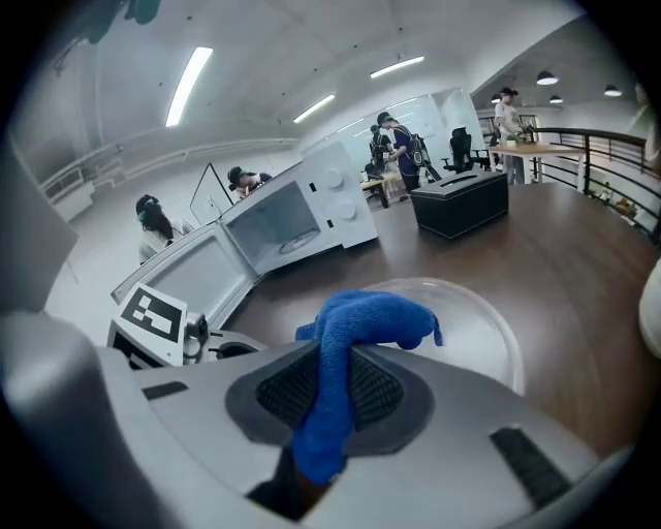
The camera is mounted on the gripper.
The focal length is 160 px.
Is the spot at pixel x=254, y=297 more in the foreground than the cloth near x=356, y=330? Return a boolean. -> False
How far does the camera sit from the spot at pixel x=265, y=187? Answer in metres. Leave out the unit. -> 0.372
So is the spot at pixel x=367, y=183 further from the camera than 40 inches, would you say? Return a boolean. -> True
